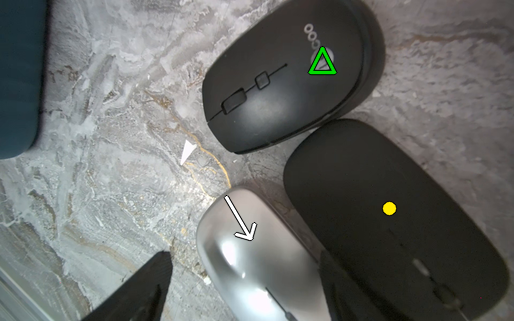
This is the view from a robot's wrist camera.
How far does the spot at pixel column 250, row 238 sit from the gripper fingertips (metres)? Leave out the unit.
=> 0.012
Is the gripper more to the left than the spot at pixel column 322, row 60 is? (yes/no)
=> Yes.
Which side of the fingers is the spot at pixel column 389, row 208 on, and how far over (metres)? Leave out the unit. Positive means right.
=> 0.067
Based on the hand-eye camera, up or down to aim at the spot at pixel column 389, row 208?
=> up
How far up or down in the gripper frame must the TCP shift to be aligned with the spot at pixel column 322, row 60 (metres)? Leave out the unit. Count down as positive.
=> -0.088
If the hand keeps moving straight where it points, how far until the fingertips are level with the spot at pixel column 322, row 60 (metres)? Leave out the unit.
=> 0.024
